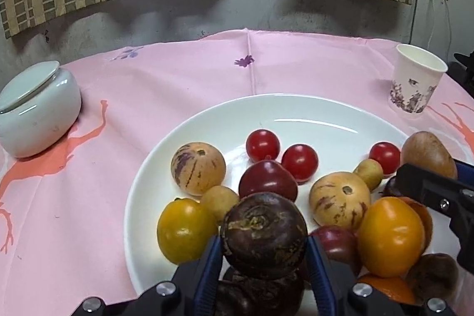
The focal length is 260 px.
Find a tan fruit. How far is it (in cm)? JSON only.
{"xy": [197, 165], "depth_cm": 17.4}
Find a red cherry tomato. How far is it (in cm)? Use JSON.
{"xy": [264, 145], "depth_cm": 20.7}
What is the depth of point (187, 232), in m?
0.139
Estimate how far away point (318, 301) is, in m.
0.089
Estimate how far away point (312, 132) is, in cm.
24.5
